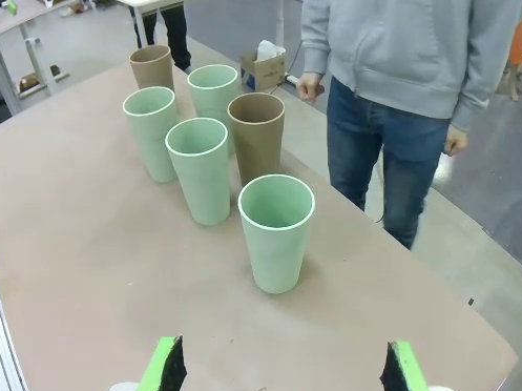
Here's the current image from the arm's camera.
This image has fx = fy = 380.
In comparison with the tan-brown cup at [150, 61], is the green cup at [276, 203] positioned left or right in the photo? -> right
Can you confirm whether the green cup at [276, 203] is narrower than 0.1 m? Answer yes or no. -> yes
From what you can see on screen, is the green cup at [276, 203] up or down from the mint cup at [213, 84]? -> down
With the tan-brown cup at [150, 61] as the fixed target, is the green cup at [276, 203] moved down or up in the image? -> up
